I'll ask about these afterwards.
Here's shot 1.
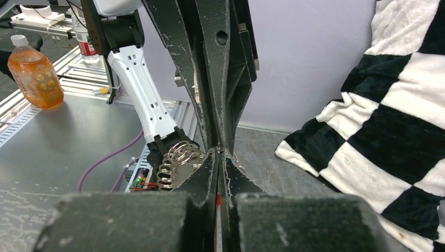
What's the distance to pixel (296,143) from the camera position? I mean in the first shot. 0.695 metres, roughly.
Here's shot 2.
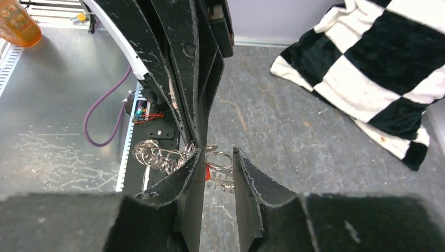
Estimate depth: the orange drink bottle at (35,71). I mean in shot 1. I'd say 0.598 metres.
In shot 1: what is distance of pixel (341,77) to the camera It's 0.696 metres away.
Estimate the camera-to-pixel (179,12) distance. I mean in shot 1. 0.142 metres from the camera.
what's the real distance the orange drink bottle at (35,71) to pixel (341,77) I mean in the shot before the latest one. Somewhere around 0.869 metres.
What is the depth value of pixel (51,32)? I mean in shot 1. Its depth is about 1.026 metres.
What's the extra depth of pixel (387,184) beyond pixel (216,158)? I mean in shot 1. Estimated 0.396 metres.
